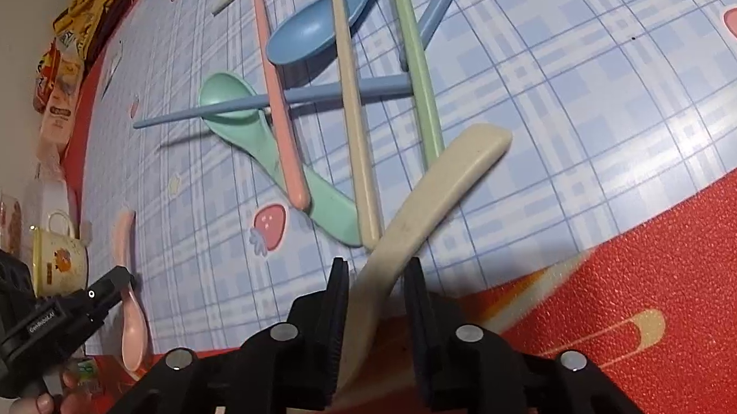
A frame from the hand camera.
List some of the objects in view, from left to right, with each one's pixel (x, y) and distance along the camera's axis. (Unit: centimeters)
- green spoon: [249, 131], 18.0 cm
- blue chopstick: [388, 87], 14.7 cm

